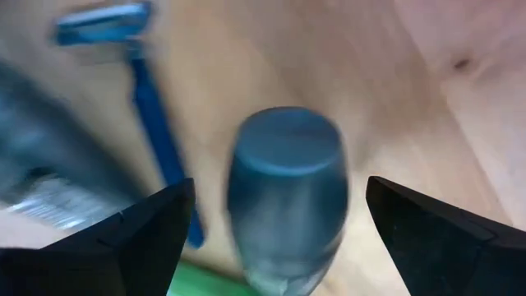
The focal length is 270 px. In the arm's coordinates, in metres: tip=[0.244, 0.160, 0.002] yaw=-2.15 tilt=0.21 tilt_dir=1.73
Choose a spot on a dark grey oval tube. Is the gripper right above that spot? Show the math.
Dark grey oval tube: pixel (288, 179)
Where the gripper would land: (288, 192)
Gap right in the picture ≈ 0.001 m
Gap up in the picture ≈ 0.017 m
Picture right, in the arm's axes = (cos(yaw), sin(yaw)) = (cos(-2.15), sin(-2.15)) = (-0.547, -0.837)
Picture up, in the arm's axes = (-sin(yaw), cos(yaw)) = (0.837, -0.547)
Move = gap right × picture right + gap up × picture up = 0.001 × (-0.547, -0.837) + 0.017 × (0.837, -0.547) = (0.014, -0.010) m
Target = tip + move = (0.244, 0.160) + (0.014, -0.010) = (0.258, 0.150) m
Length of the move = √(0.014² + (-0.010)²) = 0.017 m
Lined up (within 0.02 m)? 0.017 < 0.02, so yes
